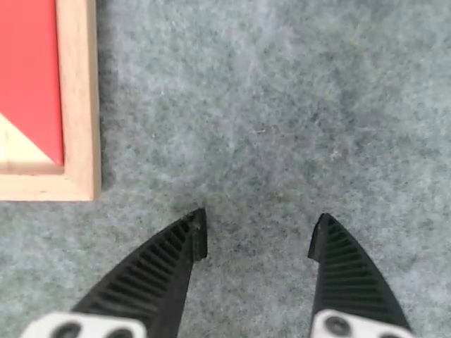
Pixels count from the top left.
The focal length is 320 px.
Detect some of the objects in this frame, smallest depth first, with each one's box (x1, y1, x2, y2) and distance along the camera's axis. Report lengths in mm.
- red puzzle piece: [0, 0, 63, 165], 108 mm
- wooden puzzle tray: [0, 0, 100, 201], 110 mm

